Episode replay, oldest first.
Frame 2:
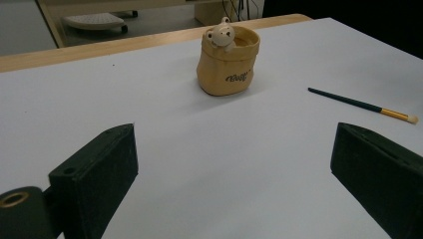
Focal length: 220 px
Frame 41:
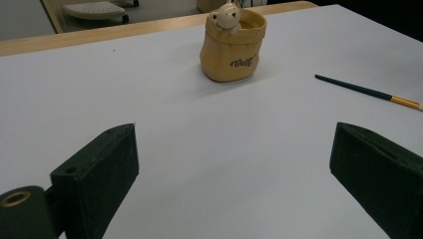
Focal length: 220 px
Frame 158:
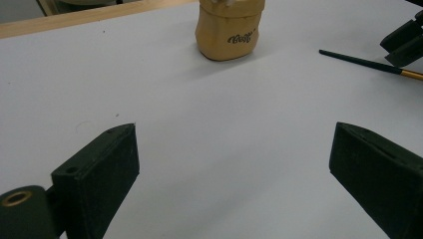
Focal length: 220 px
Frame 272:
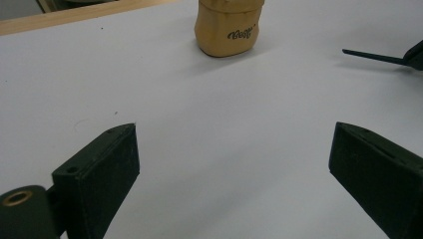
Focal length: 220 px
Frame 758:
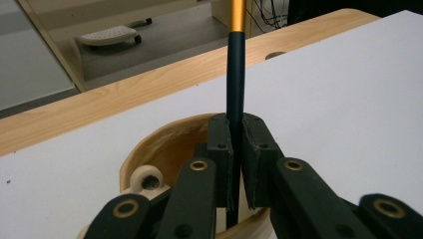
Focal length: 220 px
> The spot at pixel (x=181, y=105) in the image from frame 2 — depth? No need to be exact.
297 mm
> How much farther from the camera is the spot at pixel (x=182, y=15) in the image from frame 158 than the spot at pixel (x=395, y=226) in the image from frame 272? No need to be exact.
300 mm
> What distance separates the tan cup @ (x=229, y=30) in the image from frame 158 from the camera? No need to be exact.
254 mm
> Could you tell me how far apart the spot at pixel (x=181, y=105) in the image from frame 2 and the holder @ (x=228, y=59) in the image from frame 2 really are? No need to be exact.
88 mm
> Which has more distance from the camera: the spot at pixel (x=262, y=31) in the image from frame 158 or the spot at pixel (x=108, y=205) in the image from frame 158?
The spot at pixel (x=262, y=31) in the image from frame 158
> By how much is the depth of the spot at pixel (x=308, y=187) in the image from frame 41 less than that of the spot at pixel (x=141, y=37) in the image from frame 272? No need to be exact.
100 mm
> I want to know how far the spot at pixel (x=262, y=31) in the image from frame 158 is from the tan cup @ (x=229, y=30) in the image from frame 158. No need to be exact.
116 mm
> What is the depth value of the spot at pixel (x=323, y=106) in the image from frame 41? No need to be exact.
290 mm
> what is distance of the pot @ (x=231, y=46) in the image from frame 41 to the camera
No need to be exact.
267 mm
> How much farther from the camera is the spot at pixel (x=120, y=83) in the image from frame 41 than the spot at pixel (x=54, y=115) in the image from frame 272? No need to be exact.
76 mm
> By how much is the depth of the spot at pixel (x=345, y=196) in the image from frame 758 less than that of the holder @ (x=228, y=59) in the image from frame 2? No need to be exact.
113 mm
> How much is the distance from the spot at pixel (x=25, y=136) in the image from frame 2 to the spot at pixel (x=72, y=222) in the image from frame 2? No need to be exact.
248 mm
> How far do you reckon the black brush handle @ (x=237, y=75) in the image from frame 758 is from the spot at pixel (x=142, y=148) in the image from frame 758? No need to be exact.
63 mm
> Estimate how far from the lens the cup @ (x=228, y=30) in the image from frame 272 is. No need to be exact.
253 mm
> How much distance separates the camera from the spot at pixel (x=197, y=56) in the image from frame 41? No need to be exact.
351 mm
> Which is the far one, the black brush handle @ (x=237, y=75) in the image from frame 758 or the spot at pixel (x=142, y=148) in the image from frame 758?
The spot at pixel (x=142, y=148) in the image from frame 758
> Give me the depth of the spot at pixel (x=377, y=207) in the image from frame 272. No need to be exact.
73 mm
